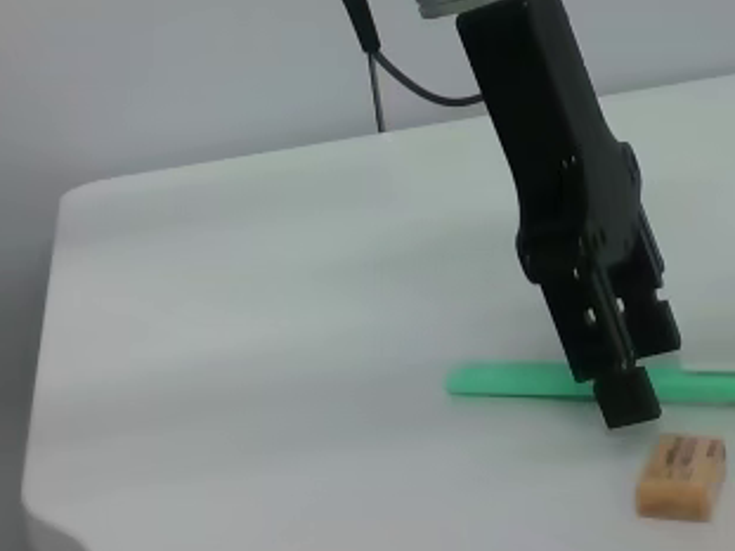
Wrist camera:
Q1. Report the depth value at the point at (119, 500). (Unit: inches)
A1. about 19.7 inches

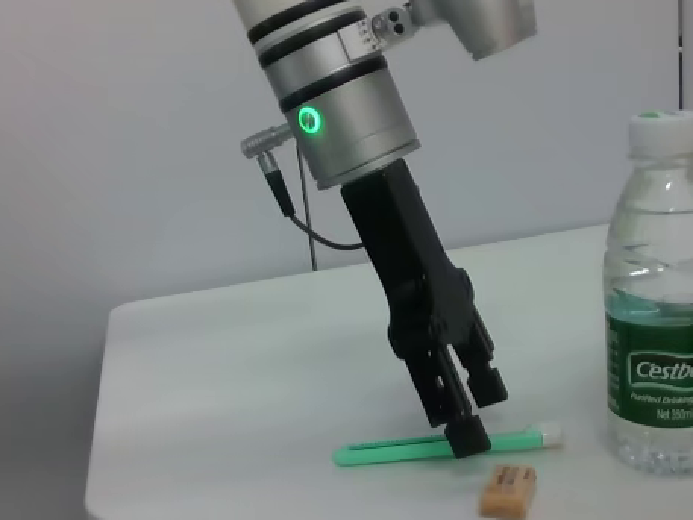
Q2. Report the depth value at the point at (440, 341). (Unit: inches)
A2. about 17.6 inches

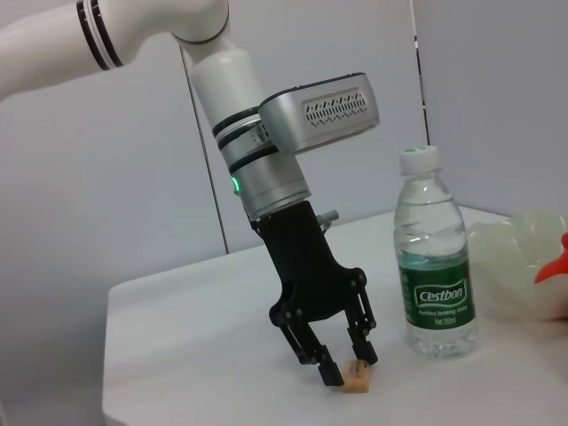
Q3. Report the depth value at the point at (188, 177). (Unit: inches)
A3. about 34.2 inches

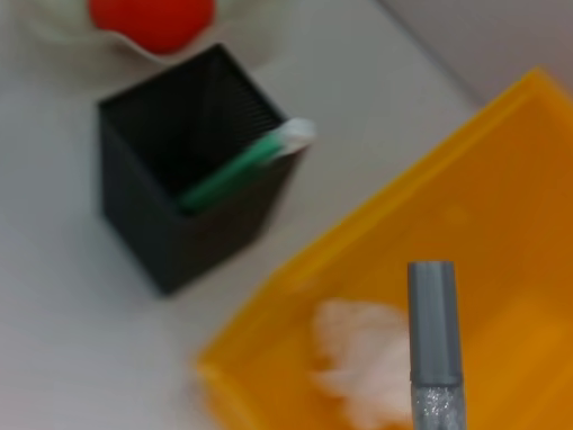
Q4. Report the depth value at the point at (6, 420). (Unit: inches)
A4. about 13.4 inches

